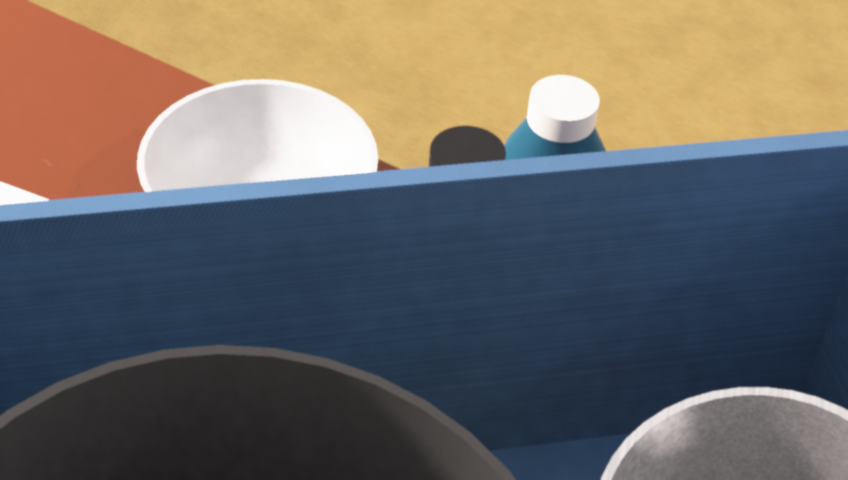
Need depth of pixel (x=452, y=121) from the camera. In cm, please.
The camera sees pixel (x=452, y=121) at a depth of 176.7cm.

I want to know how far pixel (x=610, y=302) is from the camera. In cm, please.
Pixel (x=610, y=302) appears at a camera distance of 57.3cm.

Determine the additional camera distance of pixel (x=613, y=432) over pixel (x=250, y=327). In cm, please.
The camera's distance to pixel (x=613, y=432) is greater than its distance to pixel (x=250, y=327) by 9.5cm.

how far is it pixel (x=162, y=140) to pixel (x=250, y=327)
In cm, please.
Measured point to point, pixel (x=162, y=140) and pixel (x=250, y=327) are 21.1cm apart.

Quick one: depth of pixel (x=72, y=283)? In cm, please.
Along the camera's viewing axis, pixel (x=72, y=283) is 51.0cm out.

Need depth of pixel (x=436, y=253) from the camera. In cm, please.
The photo places pixel (x=436, y=253) at a depth of 53.3cm.

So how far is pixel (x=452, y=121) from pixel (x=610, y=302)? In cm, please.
Pixel (x=452, y=121) and pixel (x=610, y=302) are 120.7cm apart.

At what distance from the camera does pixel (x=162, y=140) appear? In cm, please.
The distance from the camera to pixel (x=162, y=140) comes out to 72.7cm.

